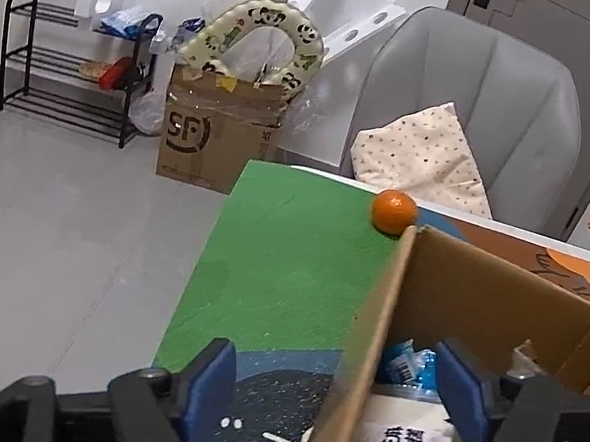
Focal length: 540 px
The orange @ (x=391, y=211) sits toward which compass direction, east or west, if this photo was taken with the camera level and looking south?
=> west
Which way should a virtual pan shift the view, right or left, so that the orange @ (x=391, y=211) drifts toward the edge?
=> left
